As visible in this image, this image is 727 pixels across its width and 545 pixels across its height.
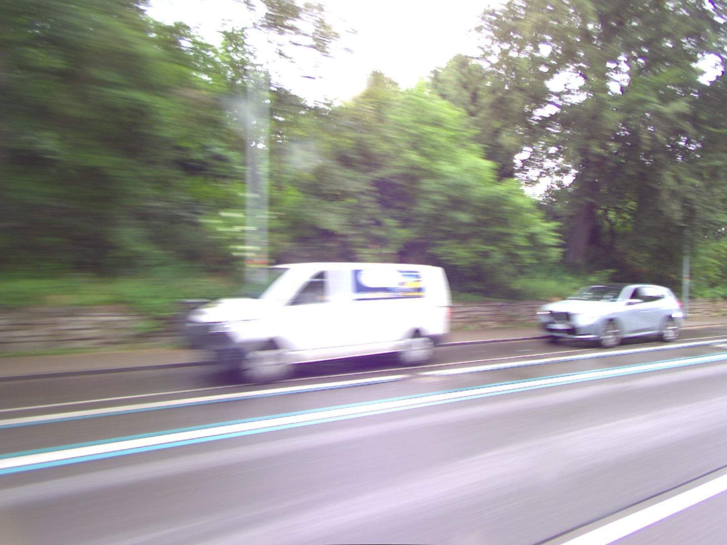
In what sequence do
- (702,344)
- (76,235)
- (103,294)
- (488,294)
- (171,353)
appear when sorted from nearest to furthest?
(171,353) < (103,294) < (702,344) < (76,235) < (488,294)

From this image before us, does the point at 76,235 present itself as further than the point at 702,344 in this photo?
Yes

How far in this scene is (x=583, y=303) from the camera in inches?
452

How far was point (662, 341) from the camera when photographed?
11.8m

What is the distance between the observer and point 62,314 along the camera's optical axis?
9579 millimetres

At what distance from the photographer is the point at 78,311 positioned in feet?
31.8

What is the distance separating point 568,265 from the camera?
70.2ft

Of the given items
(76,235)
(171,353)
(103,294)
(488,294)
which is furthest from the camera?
(488,294)

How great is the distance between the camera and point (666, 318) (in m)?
12.9

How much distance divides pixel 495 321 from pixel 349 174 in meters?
6.87

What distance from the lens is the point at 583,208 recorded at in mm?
21065

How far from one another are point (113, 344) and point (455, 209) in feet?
31.7

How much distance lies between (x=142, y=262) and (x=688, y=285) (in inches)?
1030

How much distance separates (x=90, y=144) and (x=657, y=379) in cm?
1135

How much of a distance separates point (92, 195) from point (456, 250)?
9.71 meters

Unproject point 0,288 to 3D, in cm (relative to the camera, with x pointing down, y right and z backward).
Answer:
(31, -728, -929)

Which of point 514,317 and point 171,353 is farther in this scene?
point 514,317

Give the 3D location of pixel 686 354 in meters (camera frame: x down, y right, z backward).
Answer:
(1.72, 7.03, -9.44)

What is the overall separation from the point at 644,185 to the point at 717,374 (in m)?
14.5

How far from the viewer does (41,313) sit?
30.7 feet

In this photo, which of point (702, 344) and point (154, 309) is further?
point (702, 344)

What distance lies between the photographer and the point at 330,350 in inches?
308

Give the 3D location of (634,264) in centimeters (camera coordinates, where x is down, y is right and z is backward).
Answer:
(-49, 1655, -2661)
